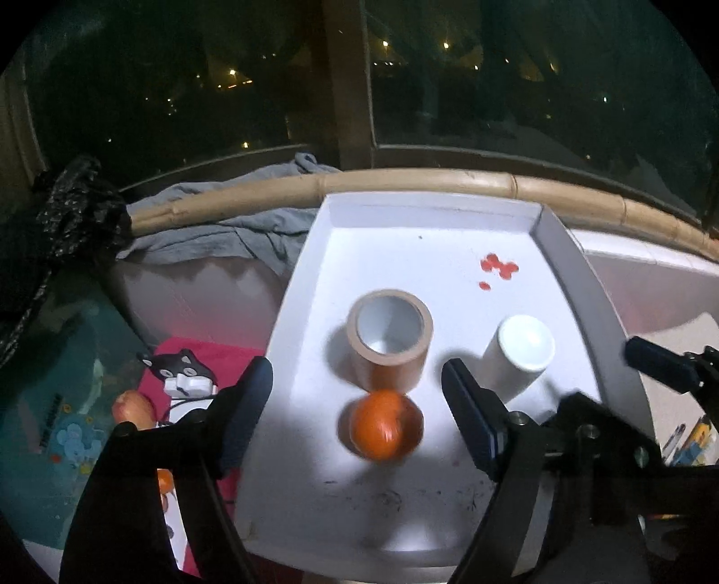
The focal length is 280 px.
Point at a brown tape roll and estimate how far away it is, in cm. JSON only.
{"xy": [390, 327], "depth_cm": 17.9}
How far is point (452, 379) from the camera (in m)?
0.104
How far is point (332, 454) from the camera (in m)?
0.147
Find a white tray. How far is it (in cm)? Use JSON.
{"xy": [315, 507], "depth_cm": 12.5}
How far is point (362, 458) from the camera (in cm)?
14.5
